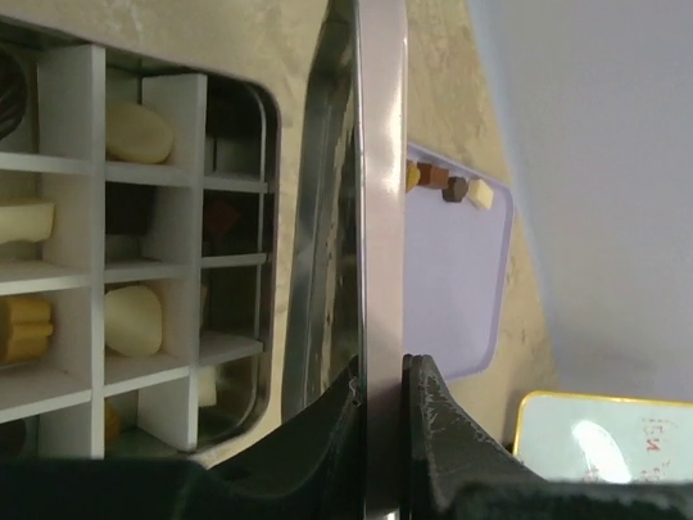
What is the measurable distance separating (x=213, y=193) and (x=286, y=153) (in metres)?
0.10

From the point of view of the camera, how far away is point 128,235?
26.4 cm

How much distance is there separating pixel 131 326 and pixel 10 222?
67 millimetres

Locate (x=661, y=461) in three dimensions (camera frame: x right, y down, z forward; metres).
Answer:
(0.444, 0.285, 0.715)

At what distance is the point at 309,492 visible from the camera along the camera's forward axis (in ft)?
0.22

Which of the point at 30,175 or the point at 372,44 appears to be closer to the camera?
the point at 372,44

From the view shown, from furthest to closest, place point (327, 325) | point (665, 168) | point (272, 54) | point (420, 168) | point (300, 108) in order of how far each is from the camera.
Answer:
point (665, 168) > point (420, 168) > point (300, 108) > point (272, 54) > point (327, 325)

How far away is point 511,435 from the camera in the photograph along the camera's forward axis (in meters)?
0.76

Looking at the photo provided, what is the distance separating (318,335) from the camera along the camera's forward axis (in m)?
0.18

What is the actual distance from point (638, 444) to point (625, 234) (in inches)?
12.14

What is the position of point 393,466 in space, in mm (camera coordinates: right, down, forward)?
(10, 43, 113)

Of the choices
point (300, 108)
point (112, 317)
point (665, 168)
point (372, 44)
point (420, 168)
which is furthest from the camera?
point (665, 168)

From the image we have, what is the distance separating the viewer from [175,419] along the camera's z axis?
27.2cm

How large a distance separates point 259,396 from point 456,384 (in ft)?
1.18

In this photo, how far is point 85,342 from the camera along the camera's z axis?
0.23 meters

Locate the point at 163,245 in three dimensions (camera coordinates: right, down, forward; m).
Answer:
(-0.081, -0.006, 0.264)

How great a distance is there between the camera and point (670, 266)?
0.64m

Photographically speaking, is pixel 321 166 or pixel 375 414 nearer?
pixel 375 414

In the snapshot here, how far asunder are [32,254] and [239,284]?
0.09m

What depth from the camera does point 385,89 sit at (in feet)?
0.36

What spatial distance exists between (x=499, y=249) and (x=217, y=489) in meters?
0.64

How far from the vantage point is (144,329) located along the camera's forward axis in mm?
266
